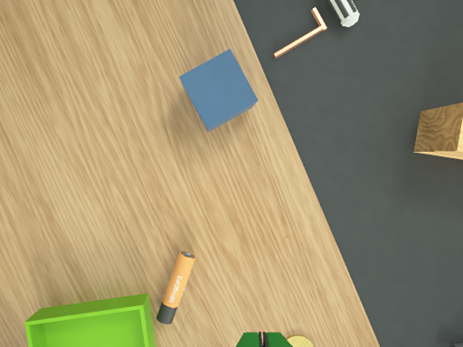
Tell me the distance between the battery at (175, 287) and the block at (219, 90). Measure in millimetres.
about 121 millimetres

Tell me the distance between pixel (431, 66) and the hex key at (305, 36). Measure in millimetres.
about 86 millimetres

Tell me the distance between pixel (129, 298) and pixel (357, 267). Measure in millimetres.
about 148 millimetres

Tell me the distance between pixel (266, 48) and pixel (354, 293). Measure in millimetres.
about 169 millimetres

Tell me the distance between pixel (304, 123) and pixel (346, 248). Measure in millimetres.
about 86 millimetres

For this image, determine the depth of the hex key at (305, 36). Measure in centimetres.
about 22.3 centimetres

